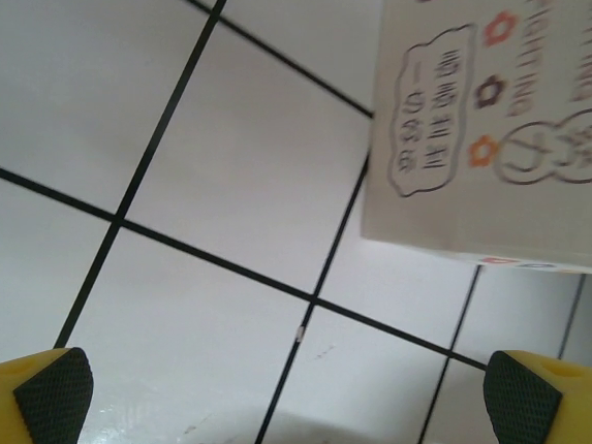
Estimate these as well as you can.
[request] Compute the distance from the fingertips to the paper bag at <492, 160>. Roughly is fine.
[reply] 4 inches
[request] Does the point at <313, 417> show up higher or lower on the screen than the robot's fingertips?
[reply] lower
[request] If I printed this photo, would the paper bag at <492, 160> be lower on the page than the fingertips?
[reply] no
